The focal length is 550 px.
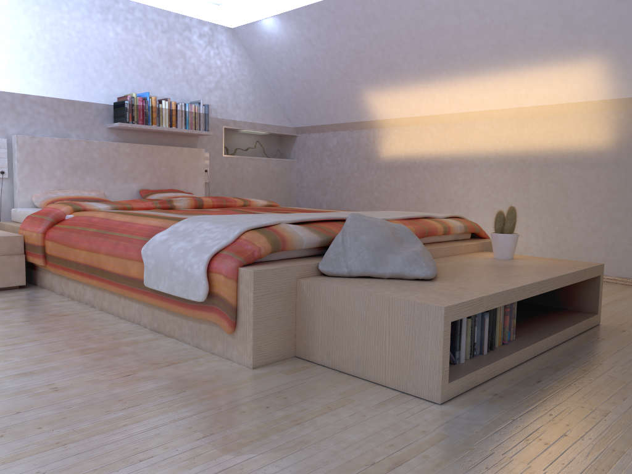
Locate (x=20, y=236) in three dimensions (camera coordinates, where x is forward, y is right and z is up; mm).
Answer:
(3316, -1789, 2)

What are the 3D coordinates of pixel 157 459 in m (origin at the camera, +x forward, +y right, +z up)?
(1.31, -0.38, -0.53)

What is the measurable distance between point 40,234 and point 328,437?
2.48m

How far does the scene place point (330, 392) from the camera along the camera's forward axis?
1756 millimetres

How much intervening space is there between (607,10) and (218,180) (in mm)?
3553

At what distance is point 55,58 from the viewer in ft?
14.0

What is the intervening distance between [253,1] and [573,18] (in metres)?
2.77

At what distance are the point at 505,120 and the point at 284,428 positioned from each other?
370 cm

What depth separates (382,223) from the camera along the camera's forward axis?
2393mm

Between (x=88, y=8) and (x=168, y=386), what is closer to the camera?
(x=168, y=386)

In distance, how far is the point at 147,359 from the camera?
6.72 feet

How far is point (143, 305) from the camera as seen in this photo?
2.50m

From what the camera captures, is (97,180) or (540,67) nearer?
(540,67)

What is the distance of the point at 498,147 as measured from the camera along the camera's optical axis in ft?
14.8

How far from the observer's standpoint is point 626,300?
3.36 meters

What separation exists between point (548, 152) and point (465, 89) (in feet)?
2.72

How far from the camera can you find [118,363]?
6.57 ft

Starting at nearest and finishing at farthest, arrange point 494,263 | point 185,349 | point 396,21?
point 185,349
point 494,263
point 396,21

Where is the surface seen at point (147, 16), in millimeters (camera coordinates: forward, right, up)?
(4780, -1474, 1922)

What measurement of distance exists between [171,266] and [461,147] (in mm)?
3289

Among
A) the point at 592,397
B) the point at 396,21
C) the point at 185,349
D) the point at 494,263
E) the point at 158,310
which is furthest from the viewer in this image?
the point at 396,21

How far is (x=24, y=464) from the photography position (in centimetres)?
127

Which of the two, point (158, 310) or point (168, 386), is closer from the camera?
point (168, 386)
